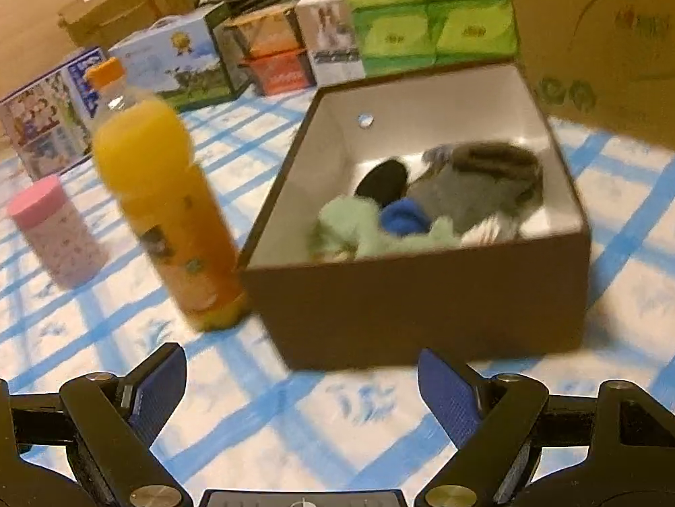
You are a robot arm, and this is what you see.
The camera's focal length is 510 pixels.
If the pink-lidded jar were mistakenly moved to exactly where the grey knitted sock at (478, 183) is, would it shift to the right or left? Right
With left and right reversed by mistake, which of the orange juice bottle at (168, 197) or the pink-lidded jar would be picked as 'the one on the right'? The pink-lidded jar
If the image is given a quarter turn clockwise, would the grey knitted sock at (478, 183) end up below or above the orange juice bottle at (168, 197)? Below
